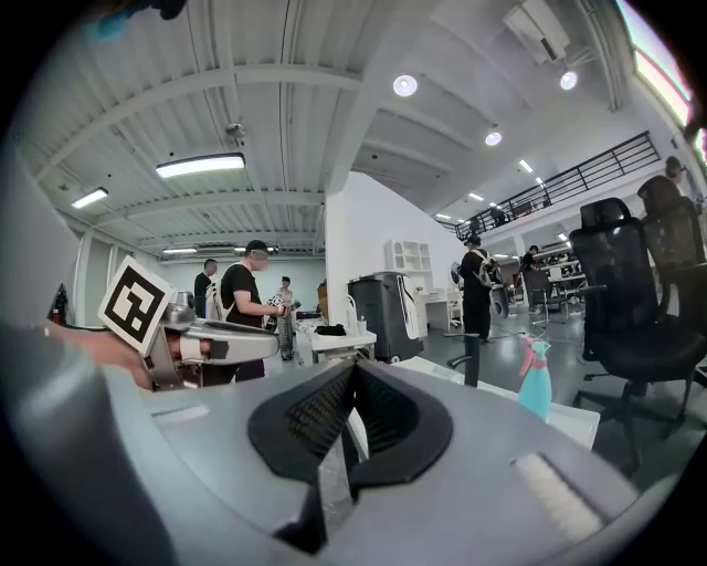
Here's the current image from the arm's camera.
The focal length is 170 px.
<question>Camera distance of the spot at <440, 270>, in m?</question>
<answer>roughly 3.660 meters</answer>
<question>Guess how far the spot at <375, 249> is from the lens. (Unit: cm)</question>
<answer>roughly 321.5 centimeters</answer>
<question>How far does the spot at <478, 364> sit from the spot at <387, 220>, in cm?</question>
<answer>roughly 341.3 centimeters</answer>
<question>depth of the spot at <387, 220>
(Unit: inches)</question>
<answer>roughly 135.5 inches</answer>
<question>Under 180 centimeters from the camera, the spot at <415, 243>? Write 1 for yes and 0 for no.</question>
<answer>0</answer>
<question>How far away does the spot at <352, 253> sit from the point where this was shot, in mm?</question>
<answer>roughly 3004 millimeters</answer>
